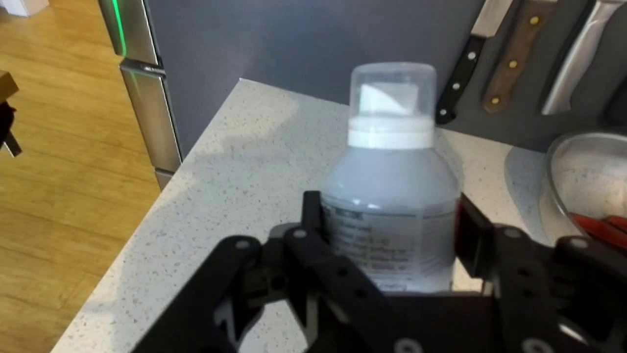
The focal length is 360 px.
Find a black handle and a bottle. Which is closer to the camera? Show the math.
Black handle: at (467, 62), depth ≈ 37.0 cm
Bottle: at (390, 189), depth ≈ 12.6 cm
Comparison: 12.6 < 37.0
Closer: bottle
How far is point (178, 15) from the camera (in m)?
0.43
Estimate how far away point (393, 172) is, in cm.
12.9
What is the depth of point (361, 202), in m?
0.13
